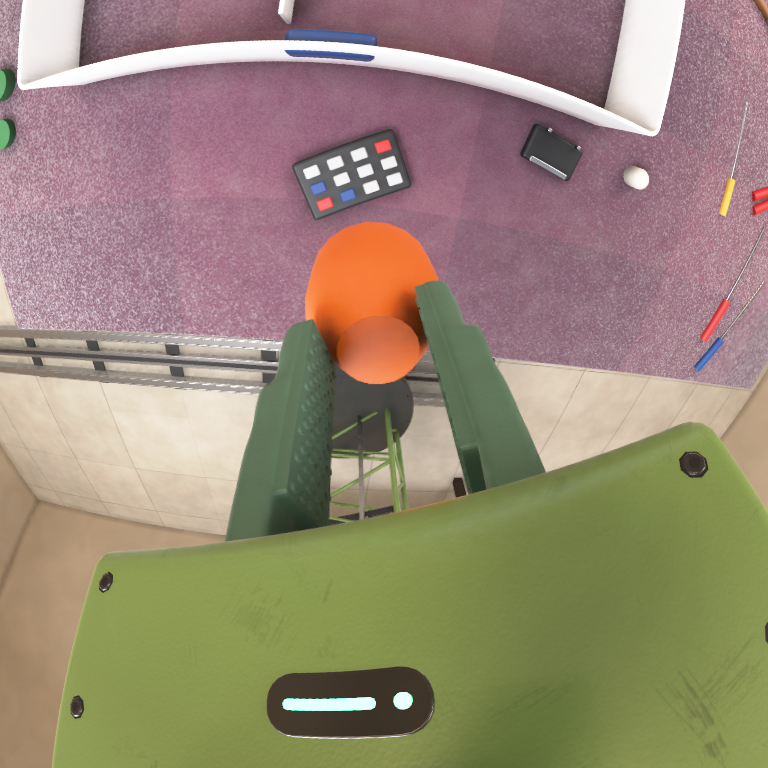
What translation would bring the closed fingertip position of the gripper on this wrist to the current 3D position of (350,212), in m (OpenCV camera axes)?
(-0.038, -0.193, 0.329)

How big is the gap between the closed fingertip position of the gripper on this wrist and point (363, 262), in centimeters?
1.9

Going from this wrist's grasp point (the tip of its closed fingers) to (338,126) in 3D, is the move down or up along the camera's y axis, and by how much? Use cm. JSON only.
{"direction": "up", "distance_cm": 28.2}

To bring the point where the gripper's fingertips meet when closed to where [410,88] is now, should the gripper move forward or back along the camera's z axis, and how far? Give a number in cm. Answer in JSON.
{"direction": "forward", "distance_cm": 23.1}

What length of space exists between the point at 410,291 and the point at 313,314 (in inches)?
1.47

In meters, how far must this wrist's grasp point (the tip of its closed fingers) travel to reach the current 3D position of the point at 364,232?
0.034

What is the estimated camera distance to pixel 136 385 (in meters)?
1.549

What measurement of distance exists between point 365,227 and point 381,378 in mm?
65

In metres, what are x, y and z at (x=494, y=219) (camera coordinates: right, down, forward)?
(0.149, -0.222, 0.487)

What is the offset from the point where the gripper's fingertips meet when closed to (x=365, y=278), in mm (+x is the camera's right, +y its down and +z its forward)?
(-2, -9, -14)

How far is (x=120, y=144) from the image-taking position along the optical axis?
1.217ft

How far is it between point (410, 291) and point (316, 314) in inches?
1.38

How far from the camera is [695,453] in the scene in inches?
1.55

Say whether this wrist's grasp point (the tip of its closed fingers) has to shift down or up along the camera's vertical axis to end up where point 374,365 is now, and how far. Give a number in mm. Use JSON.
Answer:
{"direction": "down", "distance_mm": 21}

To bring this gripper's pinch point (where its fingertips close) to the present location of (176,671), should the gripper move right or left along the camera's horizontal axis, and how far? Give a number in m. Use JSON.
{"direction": "left", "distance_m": 0.023}

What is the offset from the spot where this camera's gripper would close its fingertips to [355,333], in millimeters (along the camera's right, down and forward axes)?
(-5, 11, -17)

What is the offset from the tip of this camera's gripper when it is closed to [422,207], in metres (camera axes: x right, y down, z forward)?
(0.054, -0.201, 0.330)

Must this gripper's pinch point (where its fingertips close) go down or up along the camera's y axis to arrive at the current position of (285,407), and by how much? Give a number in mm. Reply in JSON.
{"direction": "down", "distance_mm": 33}

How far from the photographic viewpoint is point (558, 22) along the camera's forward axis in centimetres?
30.8

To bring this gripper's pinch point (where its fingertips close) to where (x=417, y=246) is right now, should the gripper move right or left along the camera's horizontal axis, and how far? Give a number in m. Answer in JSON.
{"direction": "right", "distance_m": 0.019}
